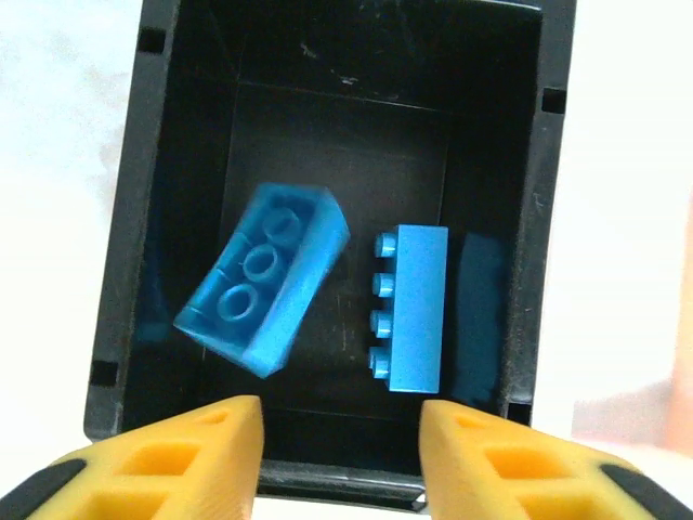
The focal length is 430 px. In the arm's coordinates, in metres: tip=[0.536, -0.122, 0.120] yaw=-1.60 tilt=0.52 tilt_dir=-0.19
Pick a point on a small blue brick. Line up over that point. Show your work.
Small blue brick: at (407, 324)
Where the gripper would land: (322, 352)
Offset right in the picture ≈ 0.030 m
Offset up in the picture ≈ 0.016 m
Picture right, in the arm's axes = (cos(yaw), sin(yaw)) = (cos(-1.60), sin(-1.60)) = (-0.029, -1.000)
Picture up, in the arm's axes = (-sin(yaw), cos(yaw)) = (1.000, -0.029)
Move = offset right × picture right + offset up × picture up = 0.030 × (-0.029, -1.000) + 0.016 × (1.000, -0.029) = (0.015, -0.030) m
Goal = tip + move = (0.536, -0.122) + (0.015, -0.030) = (0.551, -0.152) m
Length of the move = √(0.015² + (-0.030)²) = 0.034 m
Lined up already (within 0.02 m)? 0.034 ≥ 0.02, so no
